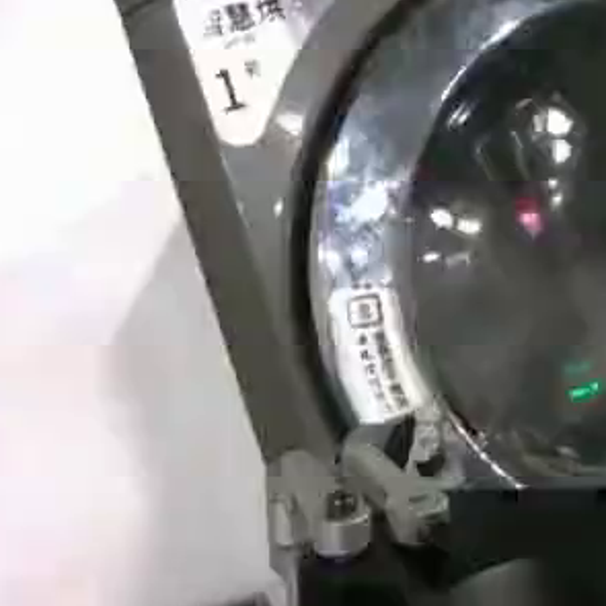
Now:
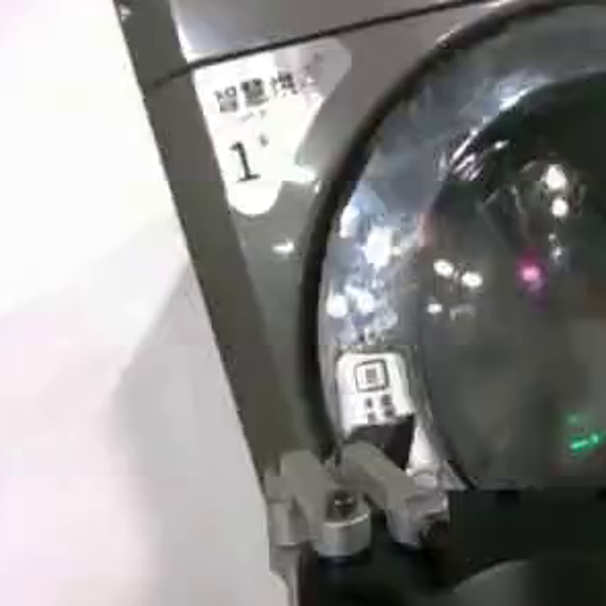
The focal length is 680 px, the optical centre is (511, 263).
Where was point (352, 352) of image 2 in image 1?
[345, 287]
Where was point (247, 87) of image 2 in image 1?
[232, 11]
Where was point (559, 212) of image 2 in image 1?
[560, 156]
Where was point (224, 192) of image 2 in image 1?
[210, 121]
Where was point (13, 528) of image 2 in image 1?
[11, 476]
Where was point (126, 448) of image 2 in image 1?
[122, 399]
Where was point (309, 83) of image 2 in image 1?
[297, 7]
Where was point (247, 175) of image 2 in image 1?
[233, 104]
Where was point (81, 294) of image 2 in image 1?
[74, 244]
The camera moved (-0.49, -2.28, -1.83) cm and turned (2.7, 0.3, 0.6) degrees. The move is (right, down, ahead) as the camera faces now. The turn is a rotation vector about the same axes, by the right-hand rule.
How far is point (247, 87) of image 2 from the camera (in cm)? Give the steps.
Match in image 1: (232, 11)
Lens distortion: small
Corrected for the turn = (232, 11) rotated by (-2.7, -0.3, -0.6) degrees = (230, 49)
Shift in y = 49 - 87 = -38 px
Pixels from centre = 49 - 263 = -214 px
Depth = (focal length * move down - pixels from centre * move ahead) / shift = (680 * (-2.28) - (-214) * (-1.83)) / (-38) = (-1550.4 - 391.62) / (-38) = -1942.02 / (-38) = 51.1 cm
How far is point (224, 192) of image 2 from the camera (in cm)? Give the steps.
Match in image 1: (210, 121)
Lens distortion: small
Corrected for the turn = (210, 121) rotated by (-2.7, -0.3, -0.6) degrees = (207, 157)
Shift in y = 157 - 192 = -35 px
Pixels from centre = 157 - 263 = -106 px
Depth = (focal length * move down - pixels from centre * move ahead) / shift = (680 * (-2.28) - (-106) * (-1.83)) / (-35) = (-1550.4 - 193.98) / (-35) = -1744.38 / (-35) = 49.8 cm
